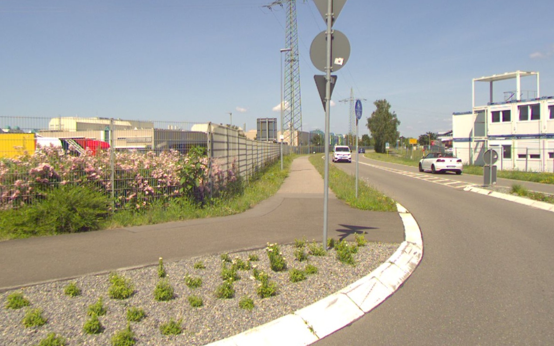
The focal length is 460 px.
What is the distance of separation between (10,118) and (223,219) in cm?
448

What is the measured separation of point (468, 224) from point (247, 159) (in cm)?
1056

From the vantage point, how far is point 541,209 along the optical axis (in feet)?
41.8

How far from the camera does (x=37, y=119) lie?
815 cm

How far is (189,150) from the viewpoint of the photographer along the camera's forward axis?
10673 millimetres

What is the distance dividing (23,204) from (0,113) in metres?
1.64

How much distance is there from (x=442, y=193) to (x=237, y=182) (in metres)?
7.15

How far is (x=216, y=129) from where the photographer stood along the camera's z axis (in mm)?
11692

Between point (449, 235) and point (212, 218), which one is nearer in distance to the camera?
point (449, 235)

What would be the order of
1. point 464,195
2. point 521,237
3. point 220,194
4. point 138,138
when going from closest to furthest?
point 521,237 < point 138,138 < point 220,194 < point 464,195

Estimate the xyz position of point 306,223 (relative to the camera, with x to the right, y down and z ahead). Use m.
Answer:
(0.55, 0.96, 9.30)

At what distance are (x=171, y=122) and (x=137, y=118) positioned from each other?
34.9 inches

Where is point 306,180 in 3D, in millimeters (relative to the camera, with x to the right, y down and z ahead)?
(1396, 363, 23270)

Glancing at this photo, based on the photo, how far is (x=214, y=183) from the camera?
1131 cm

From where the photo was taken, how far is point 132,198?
9611 millimetres

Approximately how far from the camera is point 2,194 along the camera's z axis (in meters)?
7.97

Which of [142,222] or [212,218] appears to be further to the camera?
[212,218]

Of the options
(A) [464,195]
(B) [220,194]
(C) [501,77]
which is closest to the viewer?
(B) [220,194]

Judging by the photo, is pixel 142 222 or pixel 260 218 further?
pixel 260 218

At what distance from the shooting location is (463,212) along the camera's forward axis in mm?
11802

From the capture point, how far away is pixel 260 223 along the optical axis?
29.8 feet

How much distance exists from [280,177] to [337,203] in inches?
415

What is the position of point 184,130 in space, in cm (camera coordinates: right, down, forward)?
(-214, -94, 1042)
